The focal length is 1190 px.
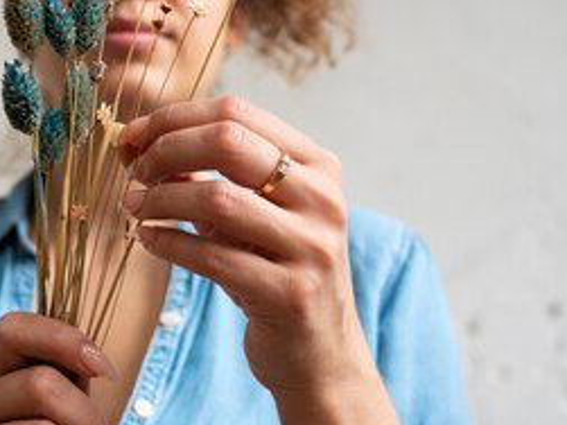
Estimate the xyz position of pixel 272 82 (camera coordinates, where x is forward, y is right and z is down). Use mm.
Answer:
(1559, -15, -170)

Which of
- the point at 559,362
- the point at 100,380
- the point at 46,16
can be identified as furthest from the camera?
the point at 559,362

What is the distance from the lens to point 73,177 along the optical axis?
65cm

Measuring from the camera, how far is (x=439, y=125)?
4.82 feet

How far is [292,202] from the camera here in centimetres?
62

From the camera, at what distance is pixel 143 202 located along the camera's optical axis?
0.61m

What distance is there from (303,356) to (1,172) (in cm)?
60

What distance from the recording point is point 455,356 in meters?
0.90

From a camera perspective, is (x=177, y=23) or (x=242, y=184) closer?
(x=242, y=184)

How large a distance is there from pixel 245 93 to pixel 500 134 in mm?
338

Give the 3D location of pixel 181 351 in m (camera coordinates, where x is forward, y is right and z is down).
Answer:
(0.86, -0.07, 0.10)

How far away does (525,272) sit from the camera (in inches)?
53.1

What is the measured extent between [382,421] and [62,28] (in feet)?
0.92

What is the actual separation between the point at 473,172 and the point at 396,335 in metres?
0.58

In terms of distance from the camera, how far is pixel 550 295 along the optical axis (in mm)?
1329

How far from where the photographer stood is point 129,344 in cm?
88

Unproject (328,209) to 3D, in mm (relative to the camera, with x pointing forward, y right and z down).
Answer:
(620, 23, -2)

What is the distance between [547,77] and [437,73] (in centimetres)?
13

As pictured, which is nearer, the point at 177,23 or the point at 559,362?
the point at 177,23

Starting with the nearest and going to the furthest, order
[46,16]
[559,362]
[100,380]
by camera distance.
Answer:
[46,16] < [100,380] < [559,362]

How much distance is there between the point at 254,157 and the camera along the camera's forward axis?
60 cm

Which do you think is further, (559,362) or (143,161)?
(559,362)

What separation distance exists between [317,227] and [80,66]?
0.15 meters
